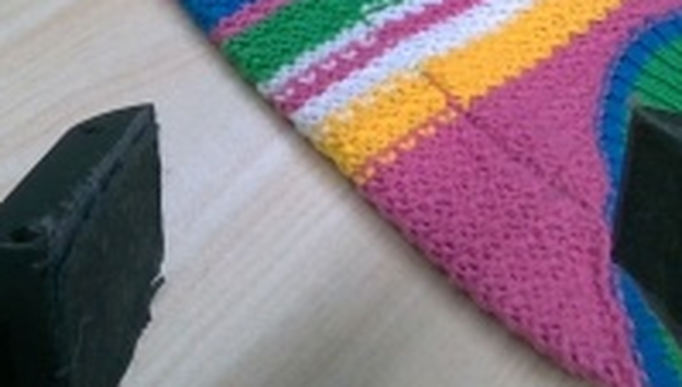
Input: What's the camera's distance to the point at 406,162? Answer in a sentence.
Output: The point at 406,162 lies at roughly 16.1 centimetres from the camera.
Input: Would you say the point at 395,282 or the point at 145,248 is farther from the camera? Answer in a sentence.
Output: Between the point at 395,282 and the point at 145,248, the more distant from the lens is the point at 395,282.
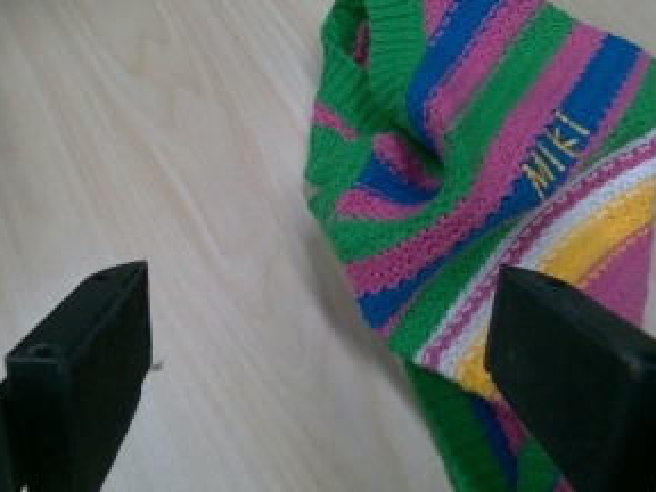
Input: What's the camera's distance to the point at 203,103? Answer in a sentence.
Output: The point at 203,103 lies at roughly 23.8 centimetres from the camera.
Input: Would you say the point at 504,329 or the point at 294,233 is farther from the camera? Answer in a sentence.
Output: Between the point at 504,329 and the point at 294,233, the more distant from the lens is the point at 294,233.
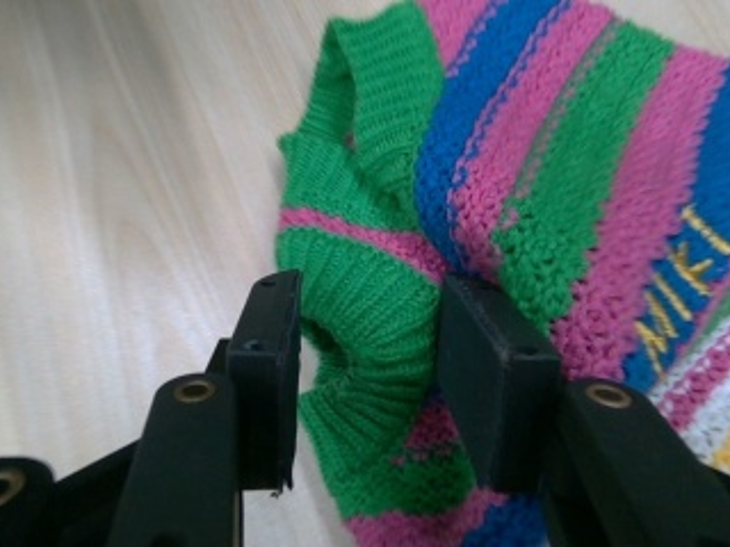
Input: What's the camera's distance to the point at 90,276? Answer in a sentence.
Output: The point at 90,276 lies at roughly 15.4 centimetres from the camera.
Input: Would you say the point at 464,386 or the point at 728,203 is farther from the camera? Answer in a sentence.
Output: Between the point at 464,386 and the point at 728,203, the more distant from the lens is the point at 728,203.
